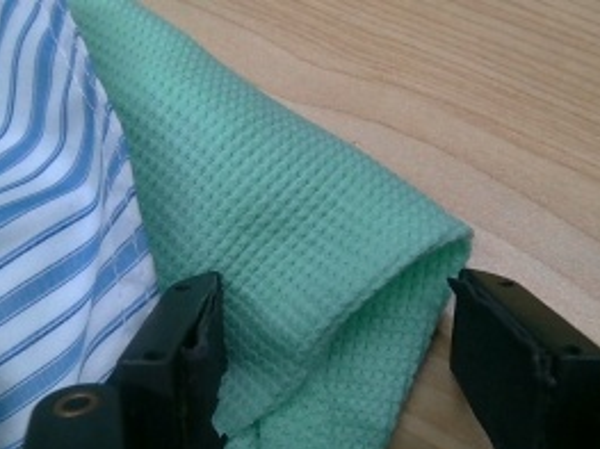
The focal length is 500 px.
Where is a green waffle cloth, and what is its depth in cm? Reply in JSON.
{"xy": [272, 210], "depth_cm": 9.3}
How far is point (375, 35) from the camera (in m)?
0.137
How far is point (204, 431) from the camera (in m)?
0.078
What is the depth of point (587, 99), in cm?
12.8
